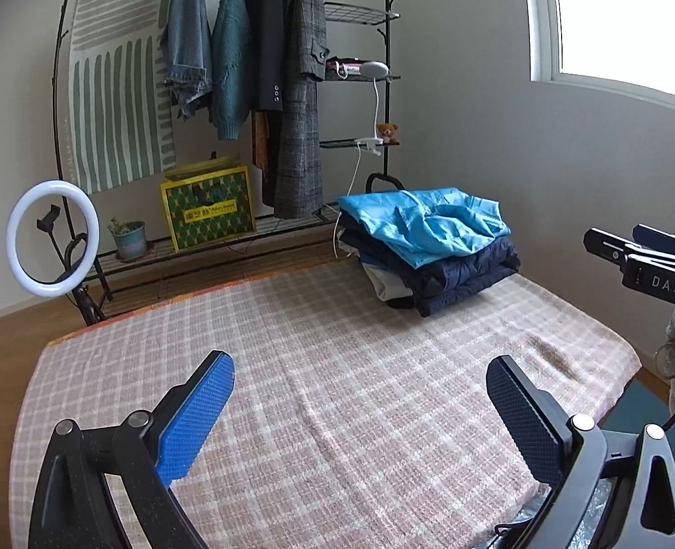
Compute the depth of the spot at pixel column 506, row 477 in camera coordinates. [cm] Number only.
26.0

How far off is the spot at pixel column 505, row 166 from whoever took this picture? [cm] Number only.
112.8

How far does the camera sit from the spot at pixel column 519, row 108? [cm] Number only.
95.9

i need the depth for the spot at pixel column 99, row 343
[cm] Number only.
50.1

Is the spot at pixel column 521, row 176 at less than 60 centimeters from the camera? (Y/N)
N

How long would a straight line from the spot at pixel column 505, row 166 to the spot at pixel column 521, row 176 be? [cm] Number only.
9.5

